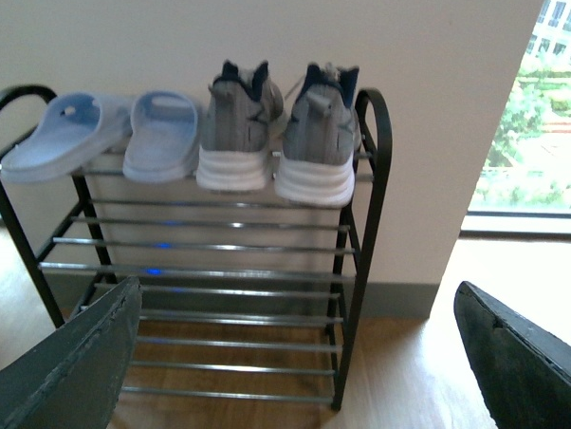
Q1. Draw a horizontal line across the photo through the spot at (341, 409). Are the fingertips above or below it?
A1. above

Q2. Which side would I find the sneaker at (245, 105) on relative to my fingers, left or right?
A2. left

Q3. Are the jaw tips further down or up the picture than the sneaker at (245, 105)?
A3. down

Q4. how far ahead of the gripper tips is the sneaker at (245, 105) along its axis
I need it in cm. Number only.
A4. 29.8

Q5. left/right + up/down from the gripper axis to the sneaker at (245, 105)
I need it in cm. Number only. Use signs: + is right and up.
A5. [-3.1, -3.2]

